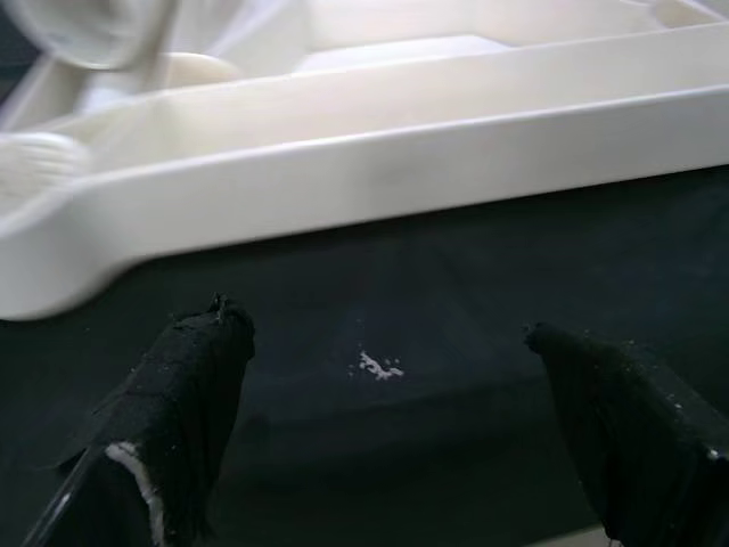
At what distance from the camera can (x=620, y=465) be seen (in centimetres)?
7.3

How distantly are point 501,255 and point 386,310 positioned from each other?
4.8cm

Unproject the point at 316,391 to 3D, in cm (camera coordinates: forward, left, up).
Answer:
(13.7, 1.5, -3.4)

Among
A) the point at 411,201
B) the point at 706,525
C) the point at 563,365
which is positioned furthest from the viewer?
the point at 411,201

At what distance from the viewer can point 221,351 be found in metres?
0.080

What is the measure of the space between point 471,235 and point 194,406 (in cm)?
12.9

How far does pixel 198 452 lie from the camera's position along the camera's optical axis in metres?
0.072

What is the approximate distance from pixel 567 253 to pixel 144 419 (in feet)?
0.487

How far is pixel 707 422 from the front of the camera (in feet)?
0.202

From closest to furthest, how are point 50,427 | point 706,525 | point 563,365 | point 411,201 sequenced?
point 706,525 → point 563,365 → point 50,427 → point 411,201

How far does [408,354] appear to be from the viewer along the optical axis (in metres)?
0.145

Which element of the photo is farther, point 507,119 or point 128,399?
point 507,119

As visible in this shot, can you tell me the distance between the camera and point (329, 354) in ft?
0.475

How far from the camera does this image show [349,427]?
0.430 feet

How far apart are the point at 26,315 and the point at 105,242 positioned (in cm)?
3.2

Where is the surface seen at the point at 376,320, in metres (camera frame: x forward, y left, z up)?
(0.153, -0.003, -0.015)

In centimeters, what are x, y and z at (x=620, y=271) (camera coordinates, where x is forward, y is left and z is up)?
(16.1, -8.8, 0.1)

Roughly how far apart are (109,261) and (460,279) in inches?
4.65

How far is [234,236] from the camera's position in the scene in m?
0.159

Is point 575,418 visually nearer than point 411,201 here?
Yes

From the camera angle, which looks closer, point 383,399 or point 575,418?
point 575,418

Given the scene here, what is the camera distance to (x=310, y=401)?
13.5 centimetres
